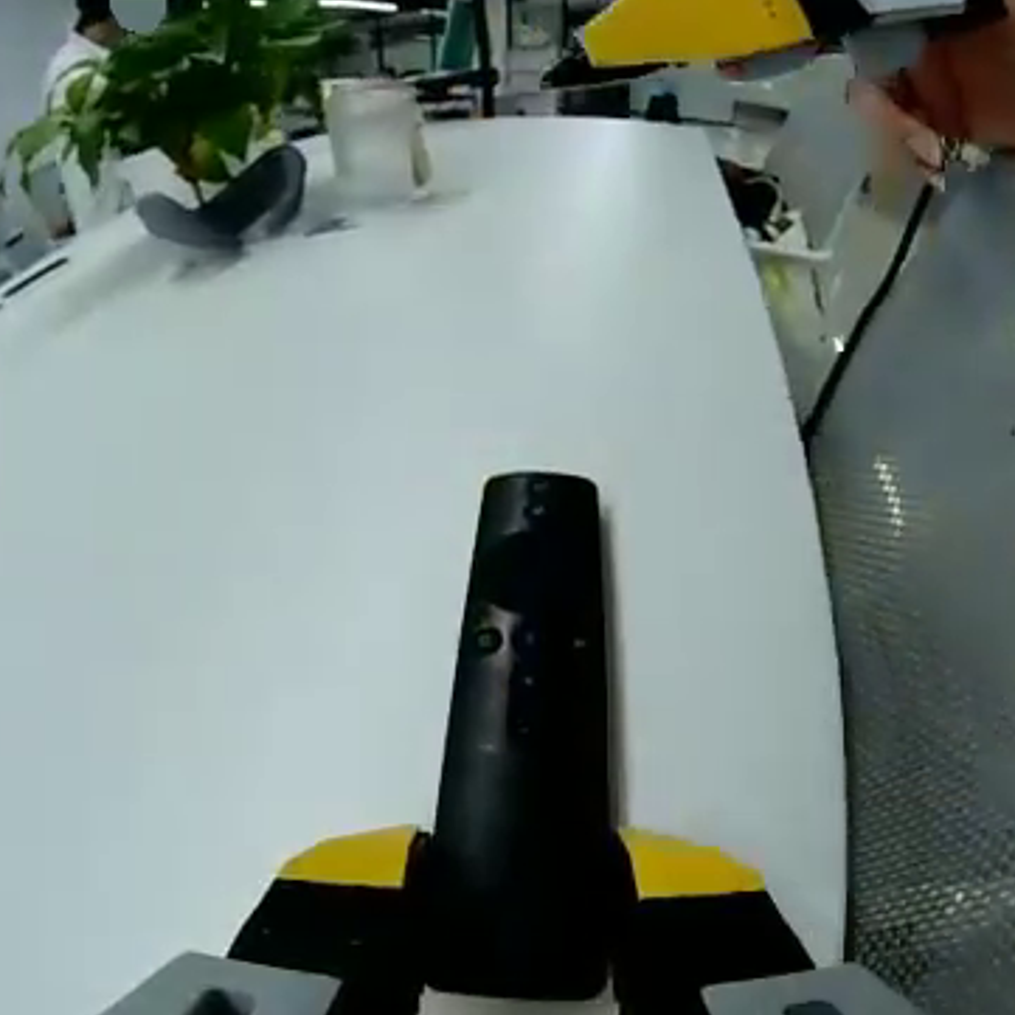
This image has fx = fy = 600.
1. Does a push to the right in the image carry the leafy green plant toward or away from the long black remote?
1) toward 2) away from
1
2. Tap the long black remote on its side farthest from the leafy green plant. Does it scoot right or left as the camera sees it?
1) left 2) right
1
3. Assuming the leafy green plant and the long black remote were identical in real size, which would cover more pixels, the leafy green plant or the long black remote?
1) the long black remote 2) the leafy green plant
1
